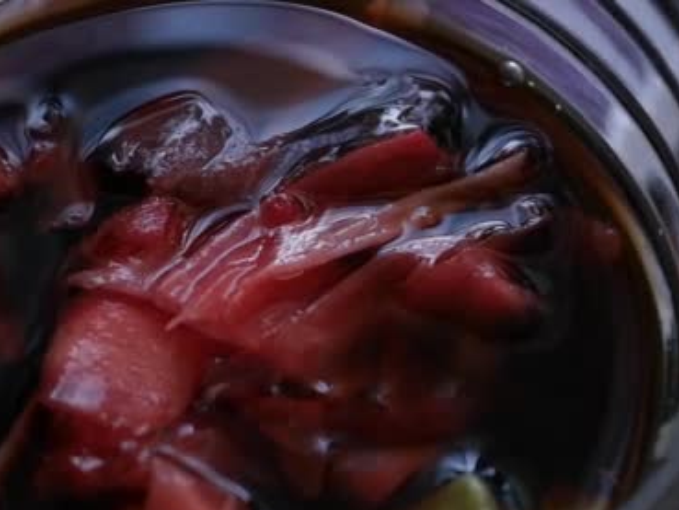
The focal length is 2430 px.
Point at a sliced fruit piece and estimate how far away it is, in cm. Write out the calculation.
Position in the image: (118, 370)
Edge pixels: (41, 383), (207, 356)
Size in the image = sqrt((207 - 41)**2 + (383 - 356)**2) = 168 px
Real size ~ 1.5 cm
Distance = focal length * real size / size in the image = 2430 * 1.5 / 168 = 21.7 cm
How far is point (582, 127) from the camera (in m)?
0.242
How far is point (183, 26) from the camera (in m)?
0.250
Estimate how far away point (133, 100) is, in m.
0.244
